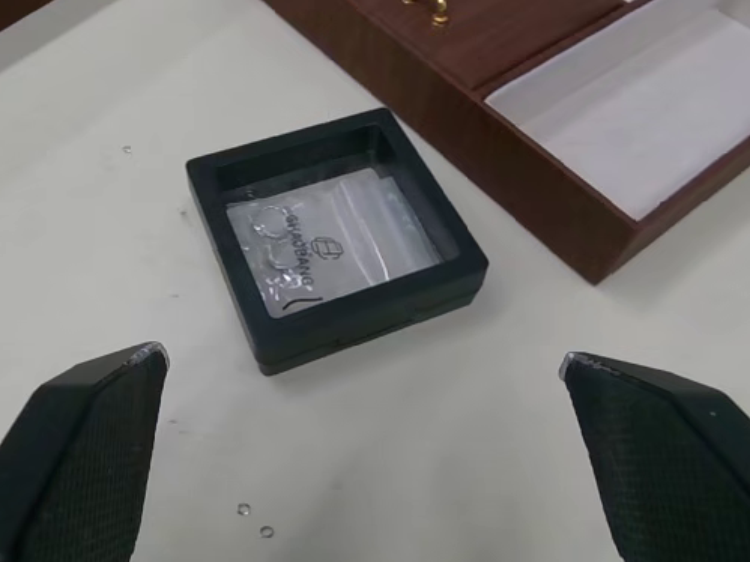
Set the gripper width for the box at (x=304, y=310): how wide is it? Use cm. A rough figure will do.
7 centimeters wide.
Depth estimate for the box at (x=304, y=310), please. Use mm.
Somewhere near 152 millimeters.
